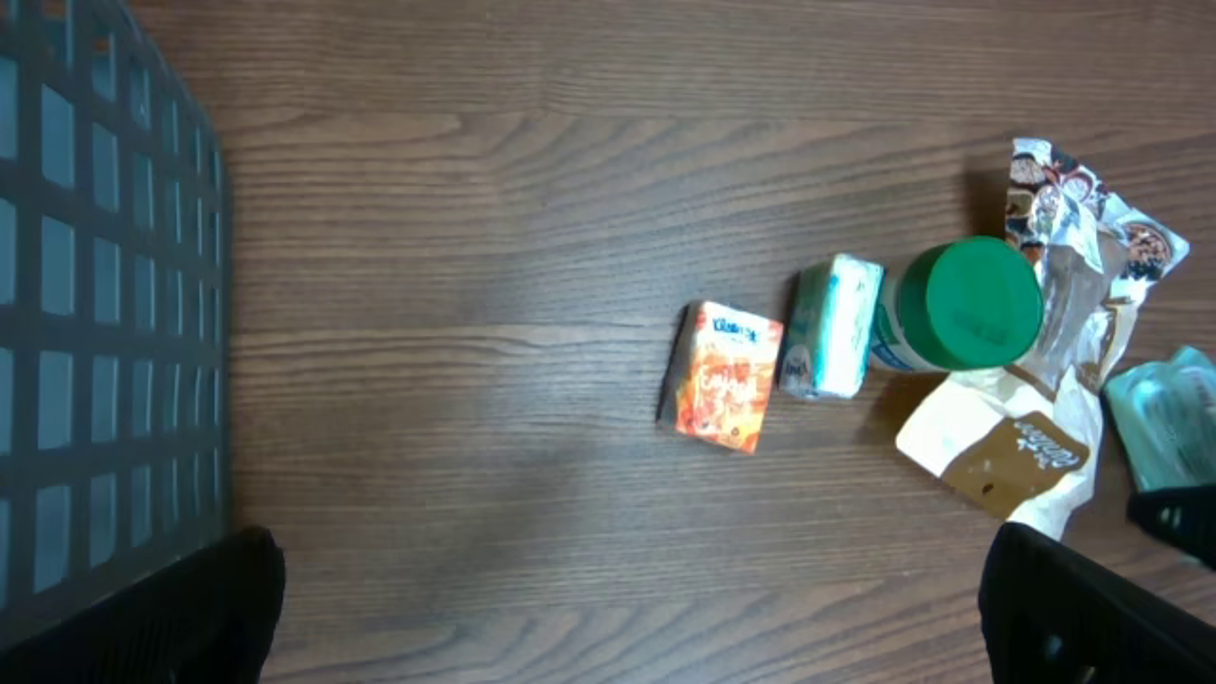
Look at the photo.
- The round green lid near <969, 287> or the pale green packet near <1163, 396>, farther from camera?
- the pale green packet
- how far between the round green lid near <969, 287> and the pale green packet near <1163, 396>
- 20.0 centimeters
- Does the round green lid near <969, 287> fit in 5 centimeters of space side to side?
- nope
